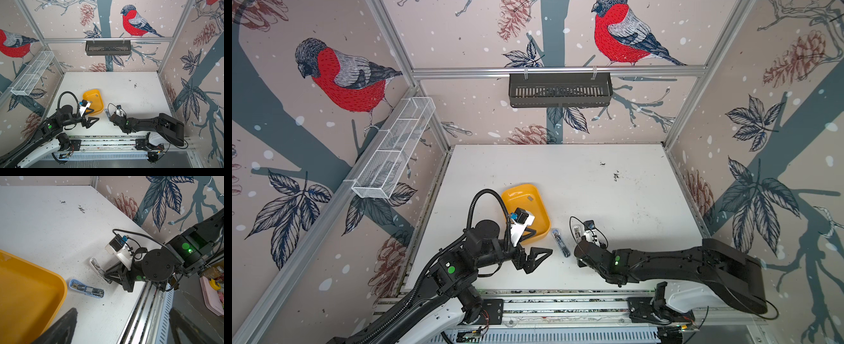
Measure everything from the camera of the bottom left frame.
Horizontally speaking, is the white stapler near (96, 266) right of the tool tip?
no
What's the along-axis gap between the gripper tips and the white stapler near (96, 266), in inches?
About 9.7 inches.
